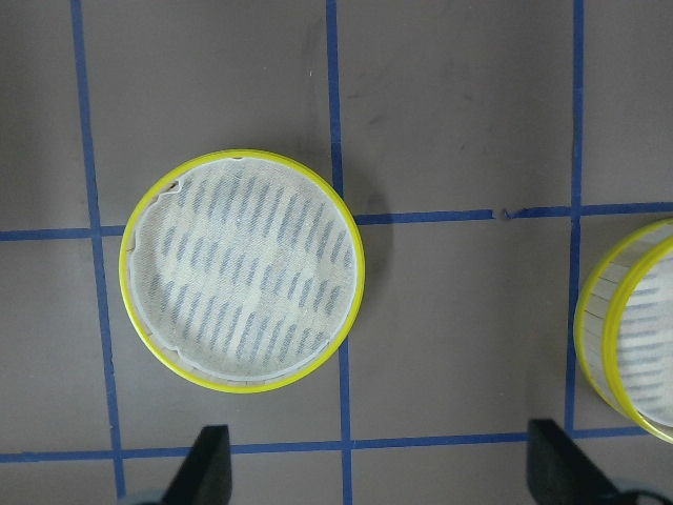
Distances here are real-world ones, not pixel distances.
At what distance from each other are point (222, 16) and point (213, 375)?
346 millimetres

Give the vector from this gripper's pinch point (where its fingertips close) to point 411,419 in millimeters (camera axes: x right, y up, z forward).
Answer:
(63, -122, 361)

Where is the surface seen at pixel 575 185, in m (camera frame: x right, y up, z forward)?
(0.235, 0.064, 0.490)

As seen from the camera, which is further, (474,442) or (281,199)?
(474,442)

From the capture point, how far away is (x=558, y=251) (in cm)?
49.9

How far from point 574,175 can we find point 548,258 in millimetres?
87

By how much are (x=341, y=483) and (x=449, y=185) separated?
0.340 meters

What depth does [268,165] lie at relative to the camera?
0.455 m

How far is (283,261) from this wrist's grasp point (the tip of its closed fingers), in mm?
322

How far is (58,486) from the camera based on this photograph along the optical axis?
0.527 meters

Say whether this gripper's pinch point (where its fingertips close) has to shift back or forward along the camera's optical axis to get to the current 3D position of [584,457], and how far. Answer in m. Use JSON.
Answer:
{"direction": "back", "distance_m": 0.038}

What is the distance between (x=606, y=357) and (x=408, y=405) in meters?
0.199

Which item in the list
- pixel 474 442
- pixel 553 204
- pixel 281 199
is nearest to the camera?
pixel 281 199

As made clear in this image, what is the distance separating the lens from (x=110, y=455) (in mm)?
523

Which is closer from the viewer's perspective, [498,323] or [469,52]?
[469,52]

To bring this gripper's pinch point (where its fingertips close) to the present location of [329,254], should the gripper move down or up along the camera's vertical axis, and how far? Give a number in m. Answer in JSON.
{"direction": "up", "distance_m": 0.055}

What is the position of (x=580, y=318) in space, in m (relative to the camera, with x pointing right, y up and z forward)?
(0.243, -0.070, 0.496)

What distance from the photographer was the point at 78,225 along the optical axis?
1.605ft

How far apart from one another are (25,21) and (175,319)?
0.321 meters

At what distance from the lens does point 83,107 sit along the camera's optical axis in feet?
1.557

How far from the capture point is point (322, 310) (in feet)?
1.563

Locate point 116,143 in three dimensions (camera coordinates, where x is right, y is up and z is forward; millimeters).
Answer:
(-224, 104, 479)

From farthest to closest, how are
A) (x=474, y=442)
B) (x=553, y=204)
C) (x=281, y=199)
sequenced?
(x=474, y=442) > (x=553, y=204) > (x=281, y=199)

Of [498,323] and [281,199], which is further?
[498,323]

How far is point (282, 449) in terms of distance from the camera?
0.523 metres

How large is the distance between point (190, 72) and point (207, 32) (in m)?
0.041

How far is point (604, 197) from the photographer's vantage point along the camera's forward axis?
19.37 inches
